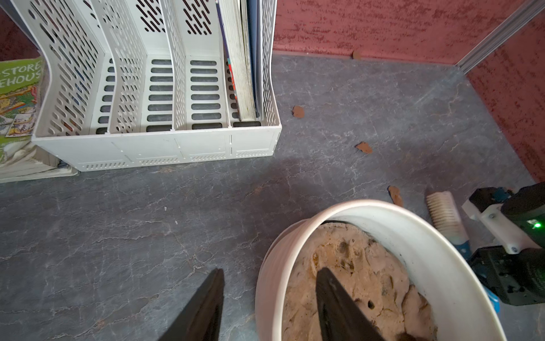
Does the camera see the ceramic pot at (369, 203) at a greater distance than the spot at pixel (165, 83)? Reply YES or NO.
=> NO
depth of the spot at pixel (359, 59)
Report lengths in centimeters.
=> 58.6 cm
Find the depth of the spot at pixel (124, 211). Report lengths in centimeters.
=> 30.2 cm
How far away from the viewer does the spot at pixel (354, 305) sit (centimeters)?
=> 6.9 cm
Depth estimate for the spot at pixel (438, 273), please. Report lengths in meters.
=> 0.200 m
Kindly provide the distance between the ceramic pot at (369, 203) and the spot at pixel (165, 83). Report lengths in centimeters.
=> 43.1 cm
